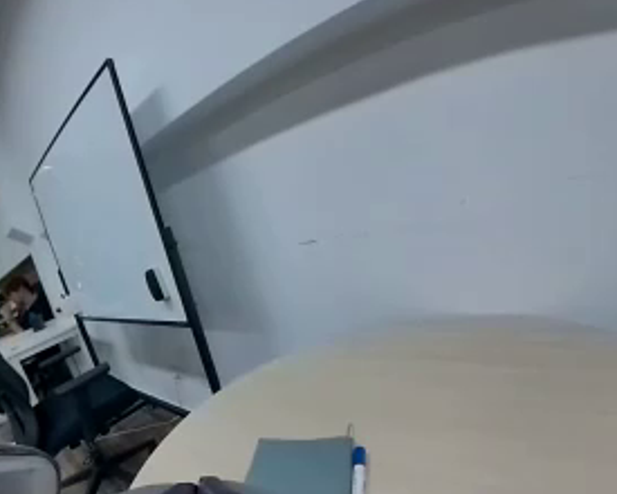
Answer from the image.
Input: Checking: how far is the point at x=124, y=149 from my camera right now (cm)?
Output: 103.0 cm
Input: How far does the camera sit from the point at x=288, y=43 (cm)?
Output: 82.4 cm
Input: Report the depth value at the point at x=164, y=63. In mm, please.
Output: 1057 mm
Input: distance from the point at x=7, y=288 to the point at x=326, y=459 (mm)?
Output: 3926 mm
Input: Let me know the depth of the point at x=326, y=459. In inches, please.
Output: 18.3 in
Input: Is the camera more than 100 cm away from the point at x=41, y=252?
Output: yep
